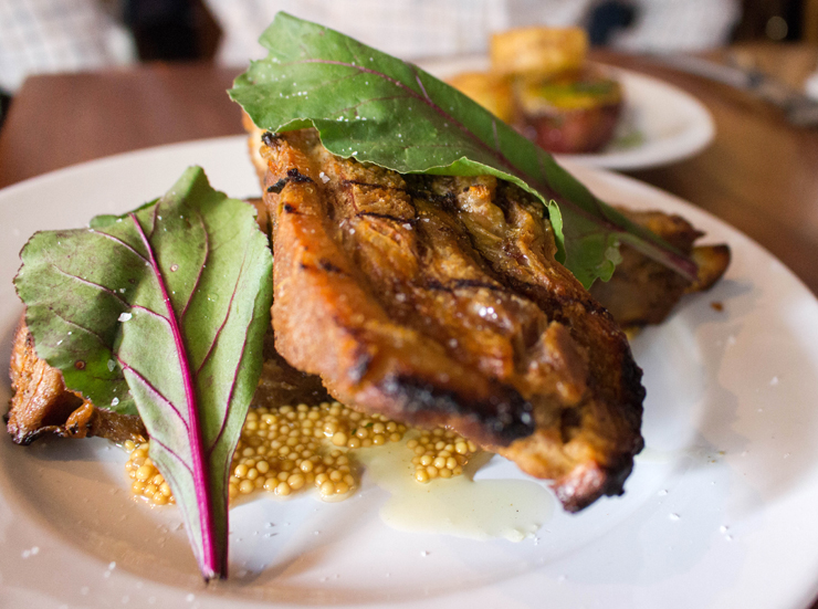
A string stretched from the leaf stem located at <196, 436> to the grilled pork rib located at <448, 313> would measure 0.065 m.
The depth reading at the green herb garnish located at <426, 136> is 0.220 m.
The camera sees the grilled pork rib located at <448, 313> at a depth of 0.178 m.
